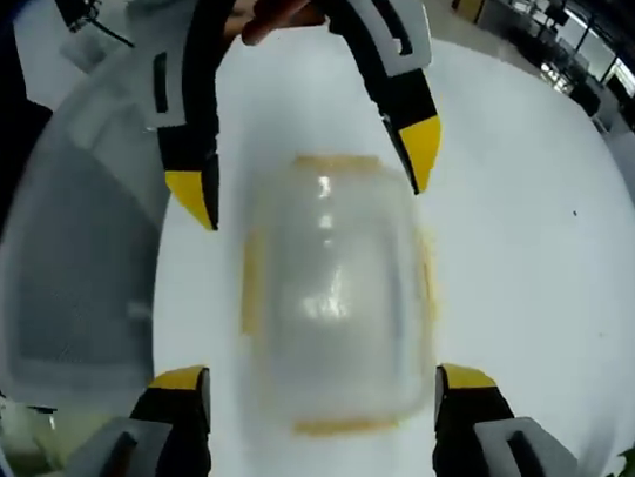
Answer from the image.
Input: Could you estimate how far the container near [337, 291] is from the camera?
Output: 21.1 cm.
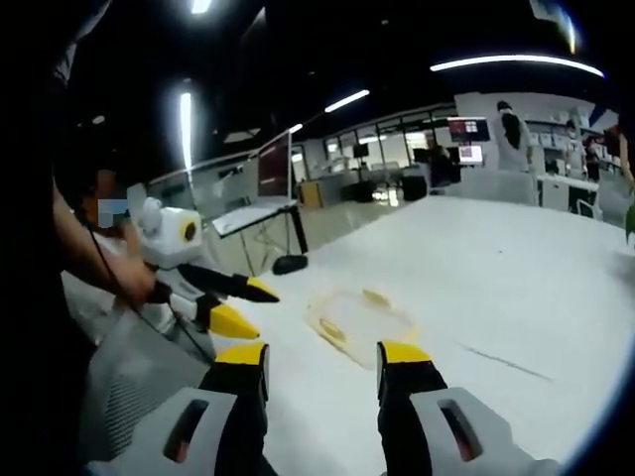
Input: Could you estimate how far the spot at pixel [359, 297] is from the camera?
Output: 37.9 cm.
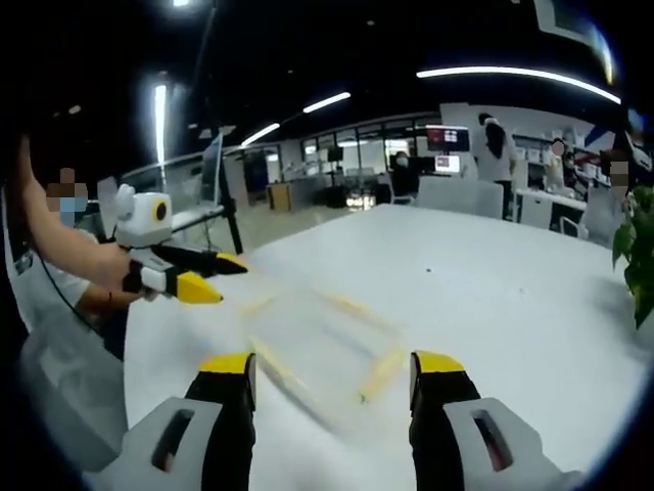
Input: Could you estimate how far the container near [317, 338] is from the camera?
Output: 29.0 cm.
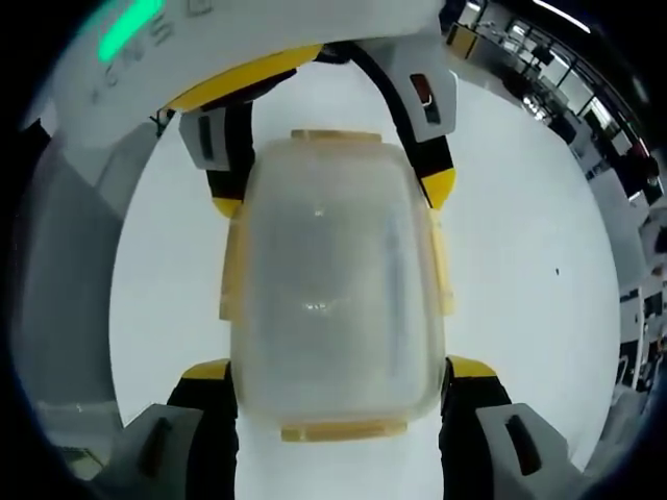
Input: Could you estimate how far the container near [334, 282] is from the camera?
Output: 13.8 cm.
